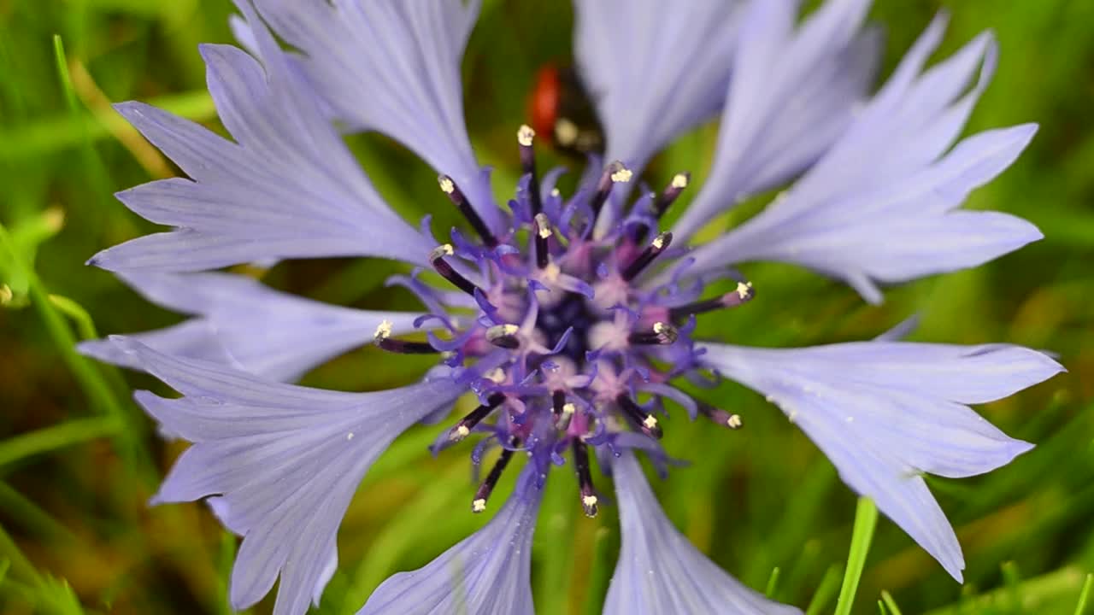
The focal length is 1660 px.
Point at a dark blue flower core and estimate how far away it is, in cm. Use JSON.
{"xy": [563, 324], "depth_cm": 7.1}
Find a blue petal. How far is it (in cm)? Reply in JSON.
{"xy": [894, 417], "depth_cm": 6.9}
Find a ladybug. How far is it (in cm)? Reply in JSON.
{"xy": [565, 112], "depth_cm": 8.0}
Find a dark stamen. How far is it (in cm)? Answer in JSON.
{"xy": [530, 166], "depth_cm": 7.2}
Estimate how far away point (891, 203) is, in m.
0.07
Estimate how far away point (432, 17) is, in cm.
7.2
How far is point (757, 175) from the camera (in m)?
0.08
